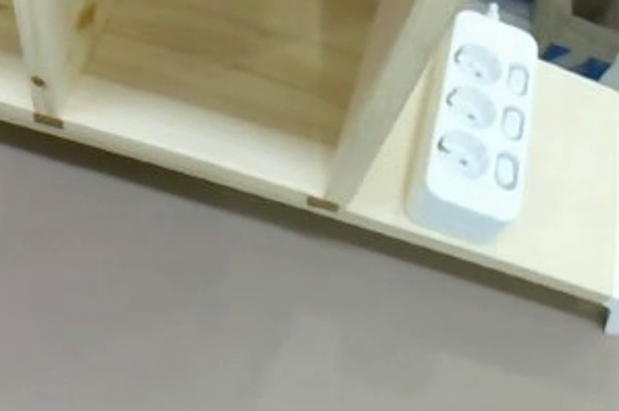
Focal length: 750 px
width of the strip (inches)? No need to be exact. Just the number. 3
Find the distance between the strip and the camera. Answer in inches. No need to be exact. Just the number. 20
